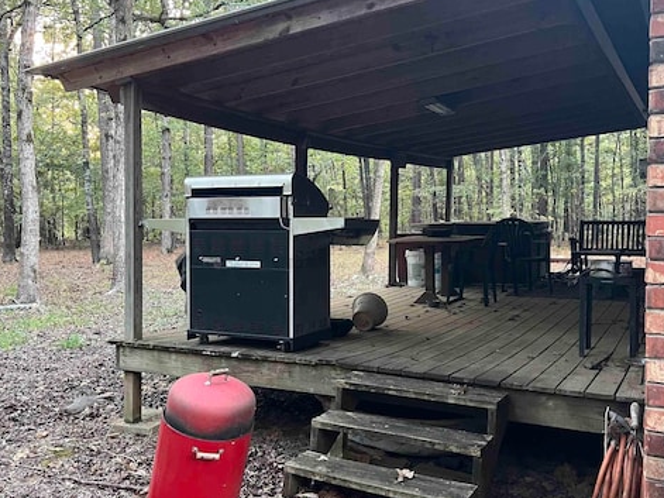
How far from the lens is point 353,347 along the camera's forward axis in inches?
165

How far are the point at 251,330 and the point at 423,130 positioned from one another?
3.51 m

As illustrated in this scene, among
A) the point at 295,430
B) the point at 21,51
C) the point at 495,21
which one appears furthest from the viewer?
the point at 21,51

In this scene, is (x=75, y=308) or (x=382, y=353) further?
(x=75, y=308)

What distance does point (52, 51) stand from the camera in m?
22.3

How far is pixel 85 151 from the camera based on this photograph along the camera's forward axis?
54.1ft

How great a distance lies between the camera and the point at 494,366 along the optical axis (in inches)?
142

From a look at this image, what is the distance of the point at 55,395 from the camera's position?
198 inches

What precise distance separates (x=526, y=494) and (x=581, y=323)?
1.09 meters

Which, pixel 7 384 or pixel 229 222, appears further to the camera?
pixel 7 384

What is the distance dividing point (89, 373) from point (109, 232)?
9316mm

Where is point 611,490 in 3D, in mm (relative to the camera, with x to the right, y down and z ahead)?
(906, 782, 2023)

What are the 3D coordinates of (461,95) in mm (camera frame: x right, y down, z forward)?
(1097, -1299, 5303)

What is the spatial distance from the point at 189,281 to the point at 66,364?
244cm

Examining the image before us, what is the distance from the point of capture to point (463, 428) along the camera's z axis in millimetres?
3357

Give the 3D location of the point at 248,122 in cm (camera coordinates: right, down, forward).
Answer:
(-73, -112, 560)

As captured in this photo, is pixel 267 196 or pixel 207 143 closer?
pixel 267 196

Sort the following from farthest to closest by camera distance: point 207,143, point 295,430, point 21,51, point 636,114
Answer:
1. point 207,143
2. point 21,51
3. point 636,114
4. point 295,430

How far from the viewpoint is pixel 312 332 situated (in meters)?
4.19

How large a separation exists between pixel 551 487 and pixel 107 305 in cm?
749

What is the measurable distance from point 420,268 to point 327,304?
11.5ft

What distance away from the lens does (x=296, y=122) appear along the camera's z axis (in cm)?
600

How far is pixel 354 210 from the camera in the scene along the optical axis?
88.7ft
